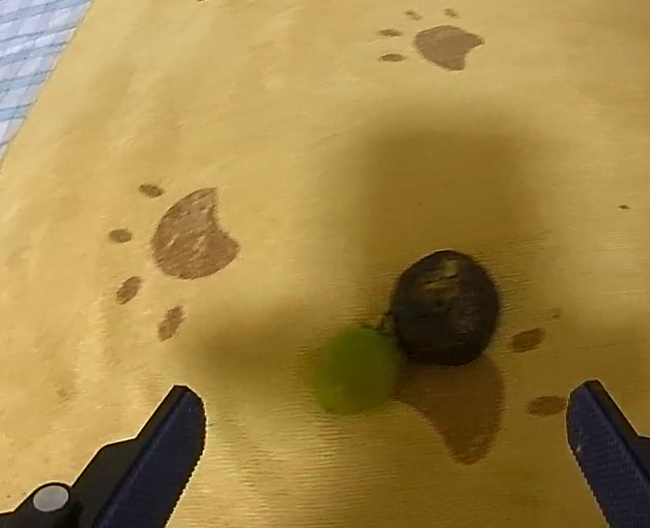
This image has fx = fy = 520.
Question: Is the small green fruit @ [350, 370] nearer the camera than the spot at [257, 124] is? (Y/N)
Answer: Y

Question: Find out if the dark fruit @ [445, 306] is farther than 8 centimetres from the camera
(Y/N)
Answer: Y

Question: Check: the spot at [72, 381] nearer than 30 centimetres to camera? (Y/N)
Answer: Y

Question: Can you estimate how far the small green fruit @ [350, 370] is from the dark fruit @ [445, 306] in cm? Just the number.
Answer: 3.9

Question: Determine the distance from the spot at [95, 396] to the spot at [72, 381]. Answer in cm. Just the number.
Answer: 1.3

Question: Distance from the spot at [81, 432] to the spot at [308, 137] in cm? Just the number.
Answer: 16.2

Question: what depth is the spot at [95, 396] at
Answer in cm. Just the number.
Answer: 18.2

